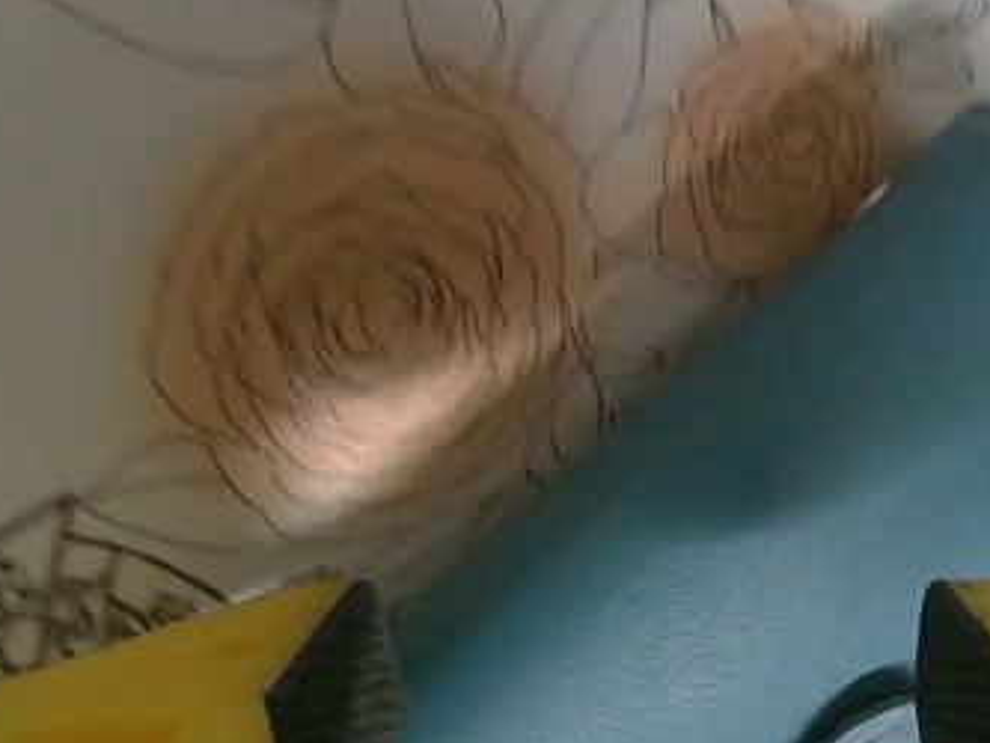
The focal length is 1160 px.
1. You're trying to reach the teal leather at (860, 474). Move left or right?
right
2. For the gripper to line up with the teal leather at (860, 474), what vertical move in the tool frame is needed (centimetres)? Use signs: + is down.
-0.3
